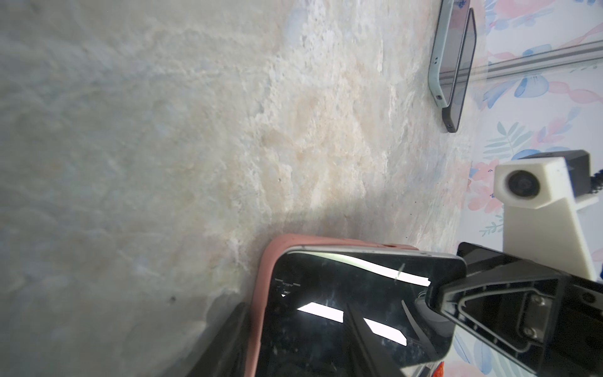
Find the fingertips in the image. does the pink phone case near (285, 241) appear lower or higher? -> Higher
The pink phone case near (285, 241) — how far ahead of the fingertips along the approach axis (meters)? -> 0.019
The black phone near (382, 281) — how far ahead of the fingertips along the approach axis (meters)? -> 0.024
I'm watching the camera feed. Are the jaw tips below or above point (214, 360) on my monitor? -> Above
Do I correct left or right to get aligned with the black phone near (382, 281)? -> right
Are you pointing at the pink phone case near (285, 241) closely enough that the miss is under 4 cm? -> Yes
